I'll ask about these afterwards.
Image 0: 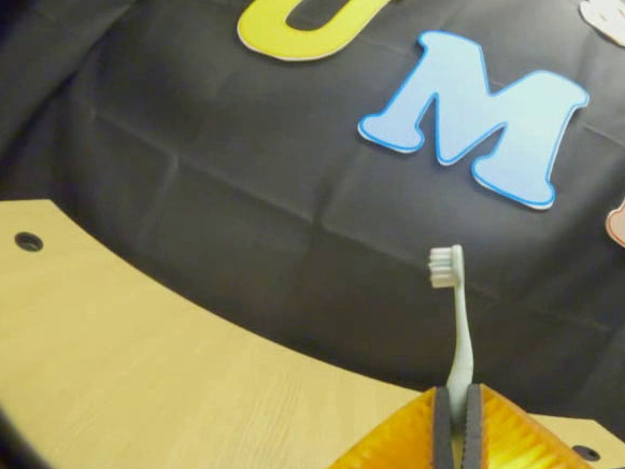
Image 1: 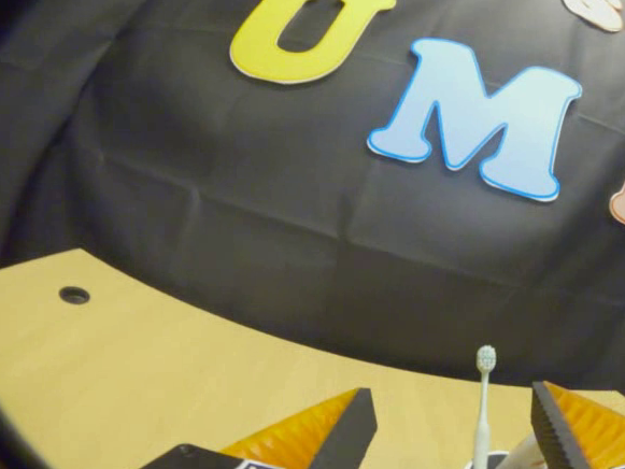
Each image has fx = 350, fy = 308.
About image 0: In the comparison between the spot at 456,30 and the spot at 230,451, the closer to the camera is the spot at 230,451.
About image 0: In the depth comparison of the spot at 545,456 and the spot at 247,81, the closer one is the spot at 545,456.
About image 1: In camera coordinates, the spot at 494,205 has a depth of 61.9 cm.
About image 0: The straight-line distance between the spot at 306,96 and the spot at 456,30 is 37.2 cm.
